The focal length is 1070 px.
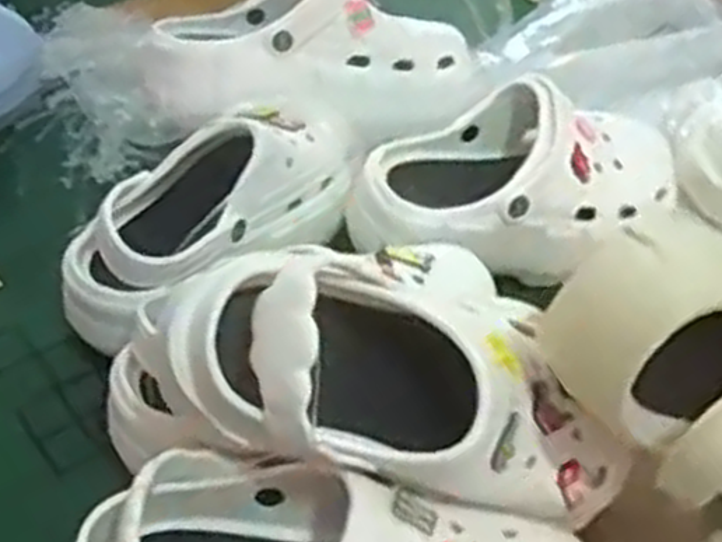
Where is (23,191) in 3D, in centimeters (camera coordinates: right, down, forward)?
(-24.8, -5.9, 76.9)

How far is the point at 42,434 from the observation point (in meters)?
0.637

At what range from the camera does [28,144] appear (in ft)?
2.629

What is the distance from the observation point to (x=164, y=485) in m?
0.531

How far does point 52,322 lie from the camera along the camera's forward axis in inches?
26.68

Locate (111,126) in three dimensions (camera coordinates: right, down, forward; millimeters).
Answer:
(-189, -109, 796)

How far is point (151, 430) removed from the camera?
56.8 cm

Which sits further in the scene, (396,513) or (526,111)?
(526,111)

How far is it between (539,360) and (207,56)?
35.6 cm

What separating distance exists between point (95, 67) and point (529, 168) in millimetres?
357

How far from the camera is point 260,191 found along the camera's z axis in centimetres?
66.0

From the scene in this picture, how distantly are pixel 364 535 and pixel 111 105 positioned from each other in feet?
1.425

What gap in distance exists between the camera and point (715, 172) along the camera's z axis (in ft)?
2.641

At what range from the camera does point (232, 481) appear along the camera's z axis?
532mm

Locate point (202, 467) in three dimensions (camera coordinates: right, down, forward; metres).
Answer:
(-0.080, 0.098, 0.531)

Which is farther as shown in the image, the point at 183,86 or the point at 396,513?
the point at 183,86

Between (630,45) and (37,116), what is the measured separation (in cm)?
52.3

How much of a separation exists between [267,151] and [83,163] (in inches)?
7.88

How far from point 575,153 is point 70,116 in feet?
1.250

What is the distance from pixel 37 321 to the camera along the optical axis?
0.679 m
